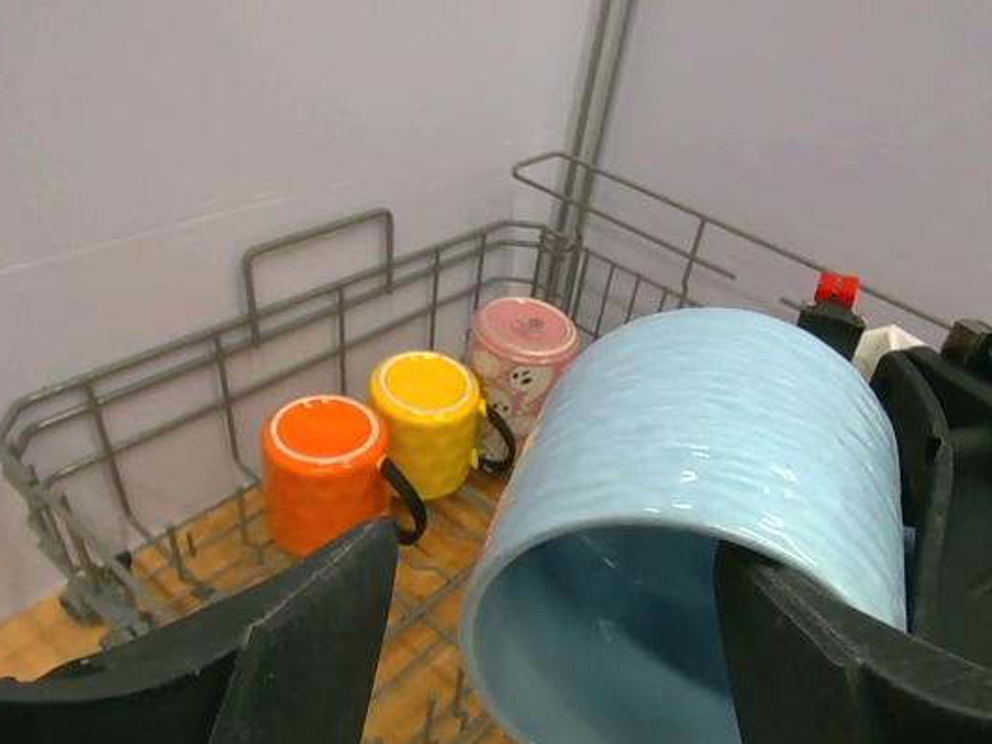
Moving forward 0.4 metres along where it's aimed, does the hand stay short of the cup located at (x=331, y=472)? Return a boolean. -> False
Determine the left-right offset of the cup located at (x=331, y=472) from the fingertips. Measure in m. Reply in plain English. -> About 0.147 metres left, I think.
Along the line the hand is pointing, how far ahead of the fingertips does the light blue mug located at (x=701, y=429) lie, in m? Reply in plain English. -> Estimated 0.012 metres.
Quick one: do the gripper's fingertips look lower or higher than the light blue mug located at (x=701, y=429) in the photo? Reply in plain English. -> The gripper's fingertips are lower in the photo.
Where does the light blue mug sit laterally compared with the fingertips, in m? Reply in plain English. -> Around 0.028 metres right.
